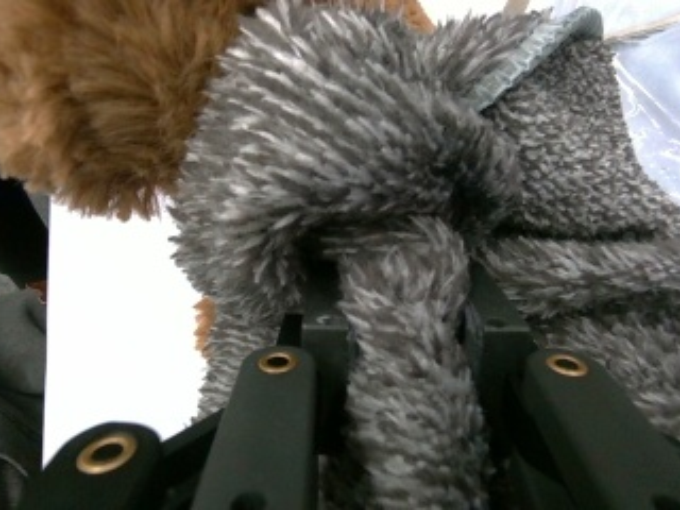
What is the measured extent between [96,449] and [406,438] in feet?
0.136

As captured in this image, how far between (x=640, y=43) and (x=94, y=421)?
395 millimetres

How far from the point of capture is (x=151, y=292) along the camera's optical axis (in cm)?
24.5

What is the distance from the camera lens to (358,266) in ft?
0.273

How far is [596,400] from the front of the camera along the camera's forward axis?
0.060m

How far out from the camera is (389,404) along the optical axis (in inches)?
2.79

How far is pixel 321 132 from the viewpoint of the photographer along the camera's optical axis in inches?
3.02

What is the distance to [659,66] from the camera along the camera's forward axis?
0.292 metres

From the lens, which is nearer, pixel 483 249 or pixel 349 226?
pixel 349 226

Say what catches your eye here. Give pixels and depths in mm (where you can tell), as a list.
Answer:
- brown fur (58, 96)
- grey fabric (409, 319): 76 mm

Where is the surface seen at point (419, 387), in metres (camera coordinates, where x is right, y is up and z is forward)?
(0.012, -0.020, 0.071)

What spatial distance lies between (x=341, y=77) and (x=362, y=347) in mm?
45

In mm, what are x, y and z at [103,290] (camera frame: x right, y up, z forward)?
(-127, -19, 249)

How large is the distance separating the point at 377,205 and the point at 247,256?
0.025 meters

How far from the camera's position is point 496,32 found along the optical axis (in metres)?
0.103

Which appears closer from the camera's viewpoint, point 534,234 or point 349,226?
point 349,226

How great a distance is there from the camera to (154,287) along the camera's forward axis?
0.246 meters
